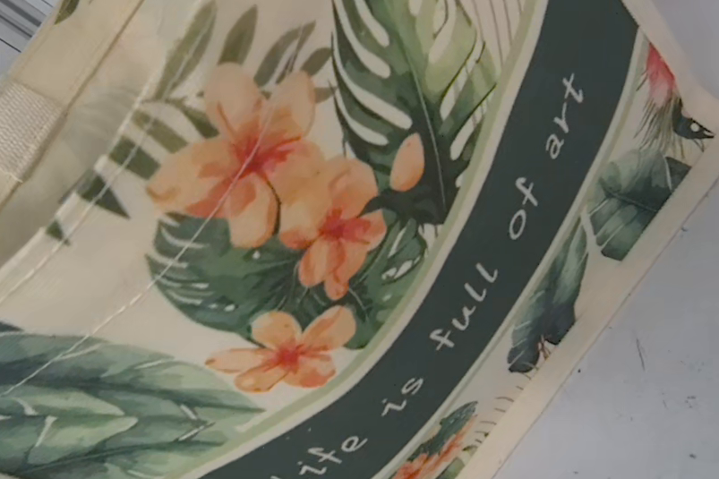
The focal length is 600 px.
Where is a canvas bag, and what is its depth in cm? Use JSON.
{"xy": [351, 139], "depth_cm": 18.1}
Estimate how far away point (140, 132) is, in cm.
14.0
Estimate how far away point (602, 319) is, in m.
0.295
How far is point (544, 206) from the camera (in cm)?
24.3
